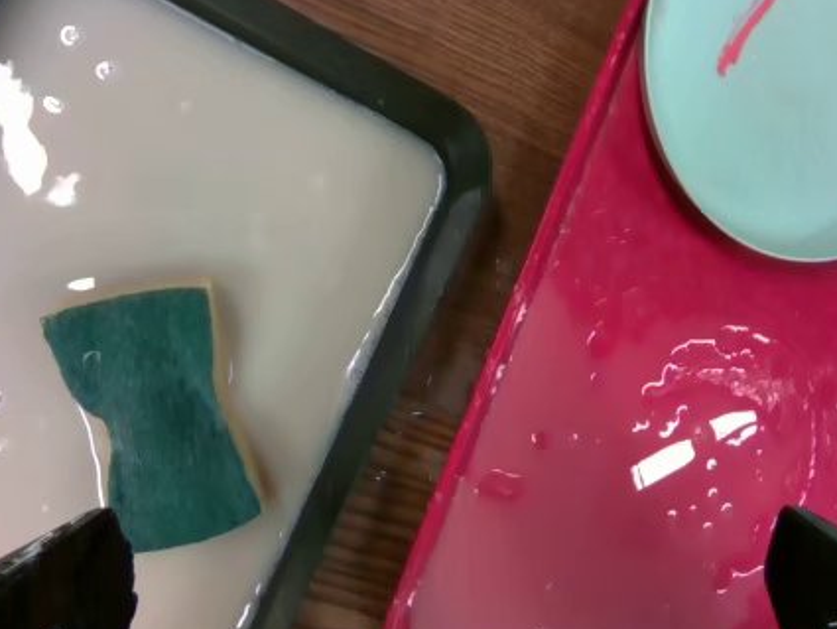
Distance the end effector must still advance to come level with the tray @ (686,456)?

17.5 cm.

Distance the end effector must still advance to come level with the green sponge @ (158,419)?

12.2 cm.

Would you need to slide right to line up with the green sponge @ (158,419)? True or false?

False.

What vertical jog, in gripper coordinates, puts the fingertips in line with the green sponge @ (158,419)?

6.4 cm down.

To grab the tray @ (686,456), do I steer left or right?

Right.

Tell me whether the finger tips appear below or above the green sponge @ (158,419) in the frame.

Below.

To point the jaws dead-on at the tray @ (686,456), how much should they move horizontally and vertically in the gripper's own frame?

11.4 cm right, 12.3 cm down.

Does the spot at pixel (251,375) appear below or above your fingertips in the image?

Above.

